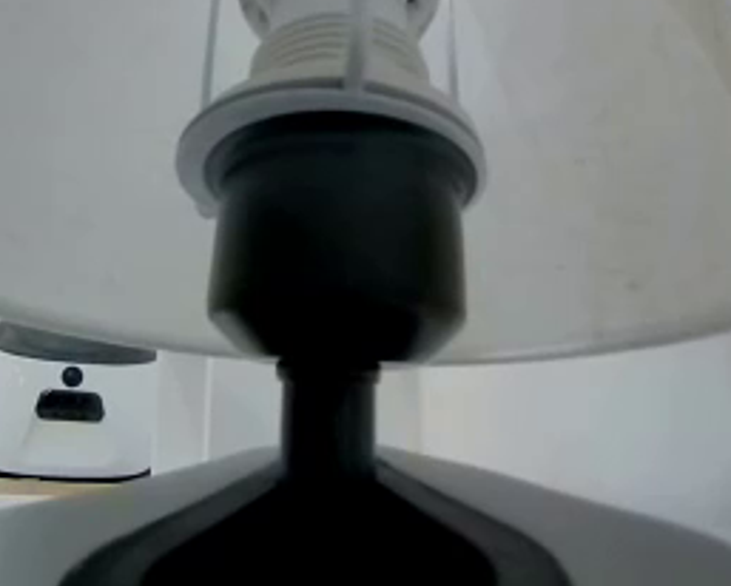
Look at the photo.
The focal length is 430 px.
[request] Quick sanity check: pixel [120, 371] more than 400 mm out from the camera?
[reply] yes
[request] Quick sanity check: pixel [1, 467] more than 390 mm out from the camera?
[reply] yes
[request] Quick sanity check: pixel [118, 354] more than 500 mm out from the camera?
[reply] yes
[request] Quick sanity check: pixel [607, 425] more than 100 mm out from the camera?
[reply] yes
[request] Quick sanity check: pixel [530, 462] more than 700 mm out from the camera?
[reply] no
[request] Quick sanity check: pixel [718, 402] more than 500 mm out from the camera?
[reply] no
